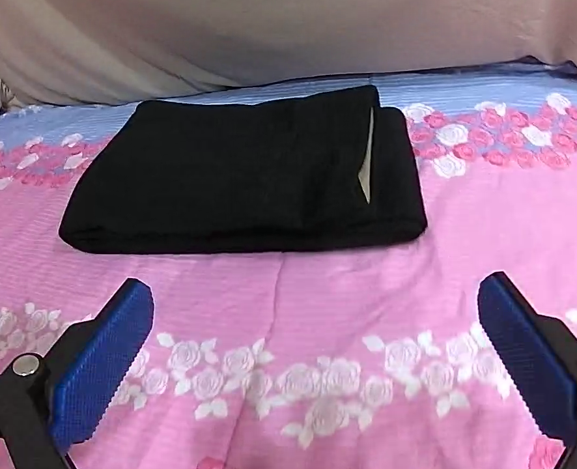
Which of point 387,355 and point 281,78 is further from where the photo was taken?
point 281,78

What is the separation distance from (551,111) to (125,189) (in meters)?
0.484

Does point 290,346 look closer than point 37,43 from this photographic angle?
Yes

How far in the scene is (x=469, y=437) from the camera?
0.673 ft

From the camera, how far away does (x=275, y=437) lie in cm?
22.5

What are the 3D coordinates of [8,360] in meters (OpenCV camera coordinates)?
(-0.242, 0.120, 0.281)

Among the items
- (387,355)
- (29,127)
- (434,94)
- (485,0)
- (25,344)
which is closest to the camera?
(387,355)

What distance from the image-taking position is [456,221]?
1.068ft

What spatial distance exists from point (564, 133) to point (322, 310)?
1.106 ft

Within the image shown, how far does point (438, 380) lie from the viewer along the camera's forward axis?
23.4cm

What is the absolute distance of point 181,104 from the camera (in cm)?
46.0

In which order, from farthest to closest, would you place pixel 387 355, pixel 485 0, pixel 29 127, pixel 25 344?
pixel 29 127, pixel 485 0, pixel 25 344, pixel 387 355

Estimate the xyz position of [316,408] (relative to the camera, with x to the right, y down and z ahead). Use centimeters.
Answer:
(1.5, 10.7, 23.5)

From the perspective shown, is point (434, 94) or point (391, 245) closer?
point (391, 245)

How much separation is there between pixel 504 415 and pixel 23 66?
0.727 m

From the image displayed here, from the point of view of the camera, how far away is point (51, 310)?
0.318 m

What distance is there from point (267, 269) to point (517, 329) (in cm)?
24.4

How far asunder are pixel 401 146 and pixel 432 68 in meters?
0.165

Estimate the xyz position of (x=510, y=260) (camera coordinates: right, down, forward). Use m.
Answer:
(0.172, 0.026, 0.286)

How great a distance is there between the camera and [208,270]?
329 mm

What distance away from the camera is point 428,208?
1.119ft

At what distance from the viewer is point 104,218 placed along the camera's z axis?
1.165 feet

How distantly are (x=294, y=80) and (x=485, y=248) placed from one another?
1.108 feet
